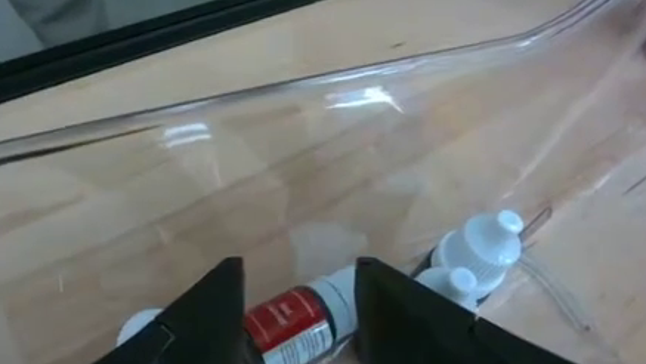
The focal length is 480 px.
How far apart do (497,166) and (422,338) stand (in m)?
0.136

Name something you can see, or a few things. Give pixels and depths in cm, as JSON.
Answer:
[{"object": "red-labelled bottle", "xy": [300, 329], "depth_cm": 11.8}]

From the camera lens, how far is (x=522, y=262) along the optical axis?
0.175 m

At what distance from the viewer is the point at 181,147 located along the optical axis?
17.2cm

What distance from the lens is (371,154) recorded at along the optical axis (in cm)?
18.9

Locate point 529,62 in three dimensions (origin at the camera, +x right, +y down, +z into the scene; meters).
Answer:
(0.098, -0.057, 0.247)

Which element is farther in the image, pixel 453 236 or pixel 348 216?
pixel 348 216

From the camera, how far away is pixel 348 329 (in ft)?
0.411

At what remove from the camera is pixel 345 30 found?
0.232 meters

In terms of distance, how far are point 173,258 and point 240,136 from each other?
0.056 meters

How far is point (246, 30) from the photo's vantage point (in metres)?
0.217

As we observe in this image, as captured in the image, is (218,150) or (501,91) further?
(501,91)

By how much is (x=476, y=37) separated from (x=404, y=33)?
1.48 inches

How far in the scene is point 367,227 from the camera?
0.555 feet

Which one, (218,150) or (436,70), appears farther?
(436,70)

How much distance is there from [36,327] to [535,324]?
0.153m

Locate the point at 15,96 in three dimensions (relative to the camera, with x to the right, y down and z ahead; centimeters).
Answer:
(-11.5, -3.2, 16.8)

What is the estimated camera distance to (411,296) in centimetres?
8.8
